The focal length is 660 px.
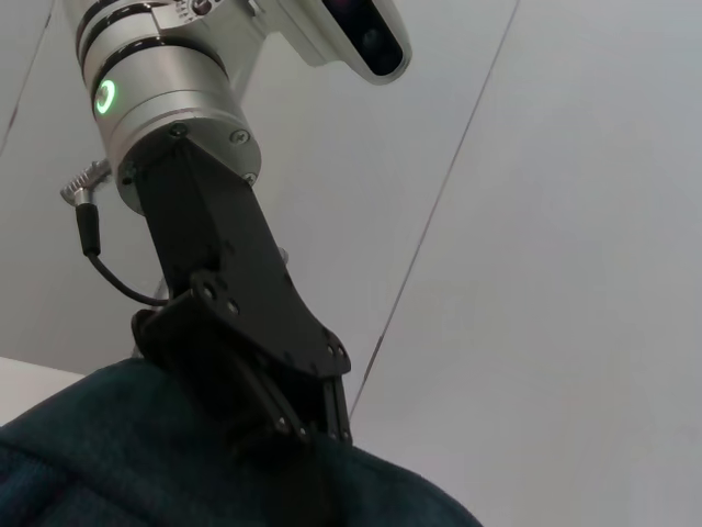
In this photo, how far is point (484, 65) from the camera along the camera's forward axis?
65.7cm

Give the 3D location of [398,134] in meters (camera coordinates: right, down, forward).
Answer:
(0.045, -0.147, 0.744)

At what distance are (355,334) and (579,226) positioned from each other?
0.936 feet

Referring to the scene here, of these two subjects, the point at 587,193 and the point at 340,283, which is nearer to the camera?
the point at 587,193

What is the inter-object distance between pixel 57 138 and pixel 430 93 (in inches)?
32.63

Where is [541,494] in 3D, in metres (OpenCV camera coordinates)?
(0.128, 0.160, 0.470)

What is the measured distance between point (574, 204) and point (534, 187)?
4.7 cm

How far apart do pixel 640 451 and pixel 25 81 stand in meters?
1.192

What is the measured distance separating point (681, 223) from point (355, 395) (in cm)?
36.0

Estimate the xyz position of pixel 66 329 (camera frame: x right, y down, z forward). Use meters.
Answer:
(-0.577, 0.126, 1.323)

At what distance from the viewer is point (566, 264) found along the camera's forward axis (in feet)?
1.642

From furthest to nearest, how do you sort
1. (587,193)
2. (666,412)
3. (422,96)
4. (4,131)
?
(4,131)
(422,96)
(587,193)
(666,412)

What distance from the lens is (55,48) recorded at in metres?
1.210

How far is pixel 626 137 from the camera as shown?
0.489 meters

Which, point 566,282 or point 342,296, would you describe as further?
point 342,296

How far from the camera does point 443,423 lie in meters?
0.563

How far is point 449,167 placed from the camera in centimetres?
65.7

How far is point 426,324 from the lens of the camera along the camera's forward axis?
0.614m

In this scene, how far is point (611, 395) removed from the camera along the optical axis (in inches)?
17.49

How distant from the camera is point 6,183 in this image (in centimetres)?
123.4

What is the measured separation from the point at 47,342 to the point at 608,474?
3.849ft

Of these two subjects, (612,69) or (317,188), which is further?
(317,188)

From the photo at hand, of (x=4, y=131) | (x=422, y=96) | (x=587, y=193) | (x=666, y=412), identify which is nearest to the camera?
(x=666, y=412)
